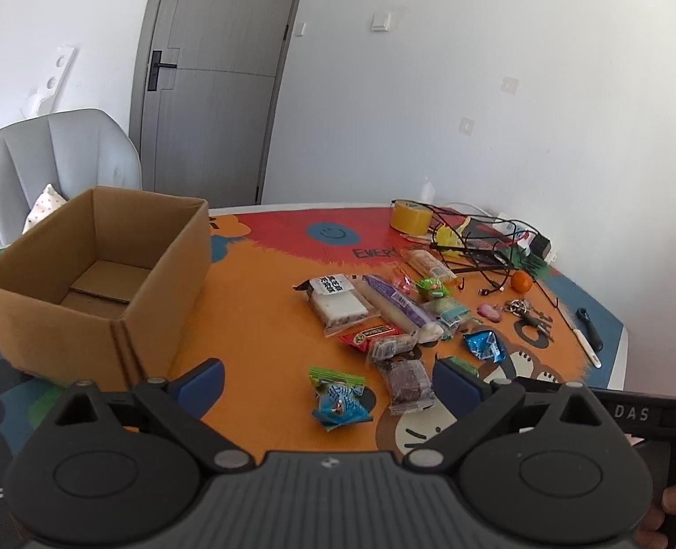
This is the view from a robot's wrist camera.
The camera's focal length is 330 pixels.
Looking at this photo, what's the depth of the cartoon-printed table mat seen at (254,297)? Answer in inches. Tell me briefly. -> That's 14.6 inches.
How far does pixel (192,246) lie from the point of view of this shot? Answer in inches. Tell me briefly. -> 11.0 inches or so.
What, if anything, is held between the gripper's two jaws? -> The gripper isn't holding anything; its jaws are open and empty.
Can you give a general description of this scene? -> An open gripper faces a table with a colourful cartoon-printed surface, where small wrapped packets are scattered near a tangle of black cables and a roll of yellow tape. An open cardboard box stands on the left. Behind the table are a grey chair, a closed grey door and a plain white wall.
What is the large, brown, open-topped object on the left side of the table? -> It is a cardboard box.
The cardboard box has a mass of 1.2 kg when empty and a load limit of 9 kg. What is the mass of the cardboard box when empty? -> 1.2 kg
Pixel (563,370) or pixel (67,384): which one is nearer the camera? Tell me briefly. -> Pixel (67,384) is closer to the camera.
